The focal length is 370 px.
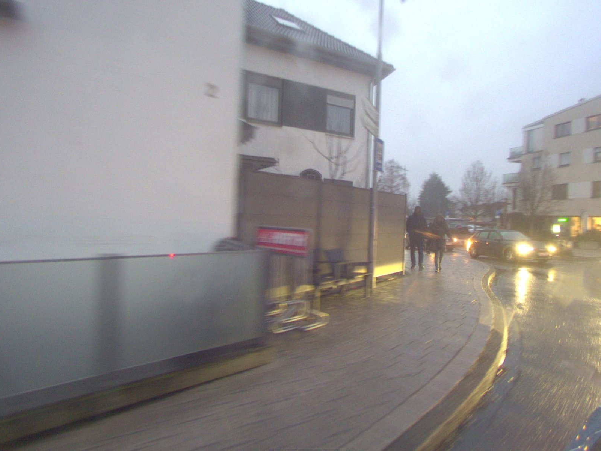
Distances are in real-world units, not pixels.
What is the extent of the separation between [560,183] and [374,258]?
110ft

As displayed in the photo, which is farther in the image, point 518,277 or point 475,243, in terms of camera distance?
point 475,243

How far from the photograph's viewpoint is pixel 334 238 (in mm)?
6967

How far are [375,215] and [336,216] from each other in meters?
0.90

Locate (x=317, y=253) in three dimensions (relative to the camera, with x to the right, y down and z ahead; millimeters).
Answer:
(308, 478, 6580)

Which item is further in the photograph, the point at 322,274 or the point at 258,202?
the point at 322,274

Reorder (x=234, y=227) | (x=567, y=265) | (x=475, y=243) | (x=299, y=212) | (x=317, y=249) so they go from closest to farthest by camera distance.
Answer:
(x=234, y=227), (x=299, y=212), (x=317, y=249), (x=567, y=265), (x=475, y=243)

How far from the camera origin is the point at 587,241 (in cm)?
2798

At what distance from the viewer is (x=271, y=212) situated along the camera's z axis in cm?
565

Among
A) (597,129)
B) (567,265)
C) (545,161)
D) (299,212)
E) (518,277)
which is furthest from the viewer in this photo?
(545,161)

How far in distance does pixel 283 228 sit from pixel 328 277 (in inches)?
88.6

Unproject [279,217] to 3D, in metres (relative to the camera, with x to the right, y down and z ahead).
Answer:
(-0.32, -0.11, 5.77)

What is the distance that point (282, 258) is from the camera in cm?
480

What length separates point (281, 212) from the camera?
19.0 ft

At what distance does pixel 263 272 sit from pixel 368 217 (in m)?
3.16

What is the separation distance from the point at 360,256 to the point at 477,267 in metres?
5.96

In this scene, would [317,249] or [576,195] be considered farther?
[576,195]

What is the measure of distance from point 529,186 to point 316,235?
34.7 metres

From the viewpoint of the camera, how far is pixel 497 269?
11.7 m

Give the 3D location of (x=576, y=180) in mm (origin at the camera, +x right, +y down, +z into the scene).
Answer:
(27200, -4258, 35880)

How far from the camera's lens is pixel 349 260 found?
7.33 meters

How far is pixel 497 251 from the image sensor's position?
54.6 feet

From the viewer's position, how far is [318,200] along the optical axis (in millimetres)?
6536
